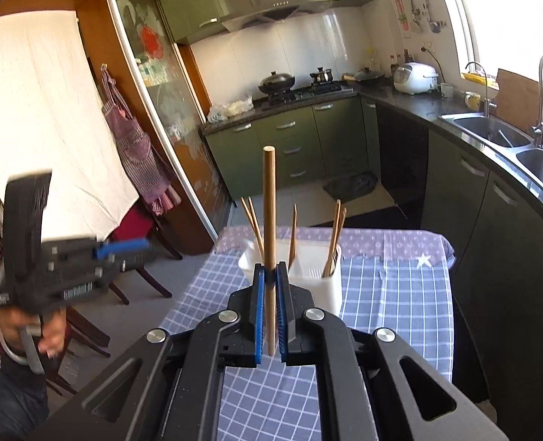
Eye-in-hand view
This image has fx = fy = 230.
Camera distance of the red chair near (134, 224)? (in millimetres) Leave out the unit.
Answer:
1319
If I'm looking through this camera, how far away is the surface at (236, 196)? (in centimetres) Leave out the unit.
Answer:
208.8
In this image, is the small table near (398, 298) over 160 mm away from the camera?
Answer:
yes
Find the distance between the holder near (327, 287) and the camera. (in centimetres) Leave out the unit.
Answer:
28.2
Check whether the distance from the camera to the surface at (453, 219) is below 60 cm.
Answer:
no
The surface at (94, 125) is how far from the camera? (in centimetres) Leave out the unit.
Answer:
90.5
